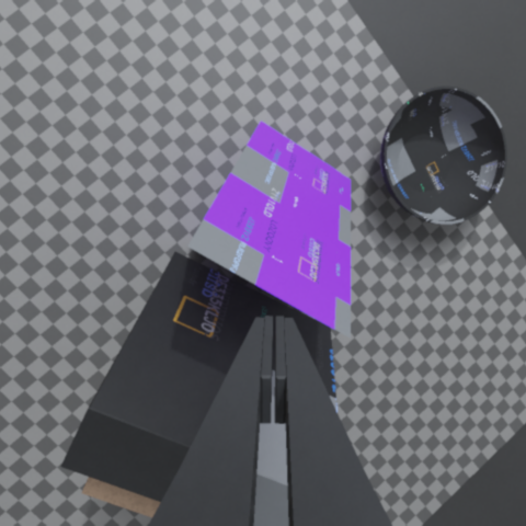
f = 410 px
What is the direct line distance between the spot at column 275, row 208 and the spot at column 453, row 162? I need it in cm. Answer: 15.2
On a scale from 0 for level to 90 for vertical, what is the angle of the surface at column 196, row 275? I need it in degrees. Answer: 60
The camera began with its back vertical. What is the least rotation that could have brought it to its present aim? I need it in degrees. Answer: 80
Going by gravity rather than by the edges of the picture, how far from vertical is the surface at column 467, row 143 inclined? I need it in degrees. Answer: 52
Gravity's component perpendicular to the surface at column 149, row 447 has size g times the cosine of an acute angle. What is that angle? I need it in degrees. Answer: 30
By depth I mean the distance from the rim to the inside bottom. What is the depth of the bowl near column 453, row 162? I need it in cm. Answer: 2.5
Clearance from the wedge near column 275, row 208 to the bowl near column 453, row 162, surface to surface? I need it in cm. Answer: 2.0
